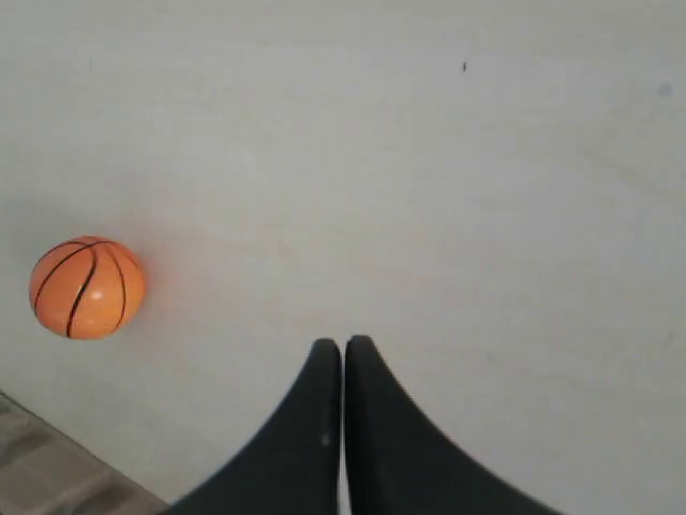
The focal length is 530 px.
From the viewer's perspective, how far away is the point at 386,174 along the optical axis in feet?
0.838

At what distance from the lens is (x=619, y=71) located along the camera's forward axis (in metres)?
0.207

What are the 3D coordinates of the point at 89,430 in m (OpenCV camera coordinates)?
(-0.171, 0.132, 0.363)

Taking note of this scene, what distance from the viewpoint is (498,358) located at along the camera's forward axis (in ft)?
0.749

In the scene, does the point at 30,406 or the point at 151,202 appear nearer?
the point at 151,202

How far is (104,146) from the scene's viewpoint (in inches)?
14.07

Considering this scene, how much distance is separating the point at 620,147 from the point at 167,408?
0.283m

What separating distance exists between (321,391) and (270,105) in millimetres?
224

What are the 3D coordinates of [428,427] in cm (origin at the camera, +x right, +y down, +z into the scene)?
(1.3, 2.9, 8.1)

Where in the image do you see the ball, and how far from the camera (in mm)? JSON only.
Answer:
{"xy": [87, 285], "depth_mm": 289}

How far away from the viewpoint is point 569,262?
0.705ft

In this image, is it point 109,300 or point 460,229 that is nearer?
point 460,229

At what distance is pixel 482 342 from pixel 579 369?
0.039m

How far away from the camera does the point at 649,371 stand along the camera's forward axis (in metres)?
0.201

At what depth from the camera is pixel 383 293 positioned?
255mm

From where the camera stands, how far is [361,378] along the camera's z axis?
96 millimetres

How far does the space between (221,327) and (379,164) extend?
13.3cm

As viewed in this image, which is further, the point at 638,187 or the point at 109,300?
the point at 109,300
